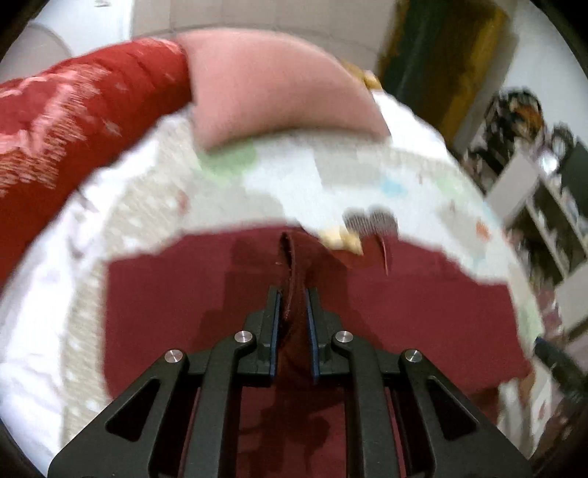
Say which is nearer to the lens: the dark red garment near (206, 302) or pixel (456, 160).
The dark red garment near (206, 302) is closer to the camera.
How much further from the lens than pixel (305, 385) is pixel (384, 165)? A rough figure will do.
Around 238mm deeper.
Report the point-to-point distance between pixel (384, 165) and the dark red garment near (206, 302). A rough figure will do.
It's about 370mm.
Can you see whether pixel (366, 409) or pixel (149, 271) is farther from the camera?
pixel (149, 271)
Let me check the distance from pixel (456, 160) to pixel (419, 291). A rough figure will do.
Around 2540mm.
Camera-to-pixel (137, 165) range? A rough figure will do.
Around 267mm.
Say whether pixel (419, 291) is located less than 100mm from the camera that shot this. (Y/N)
N.
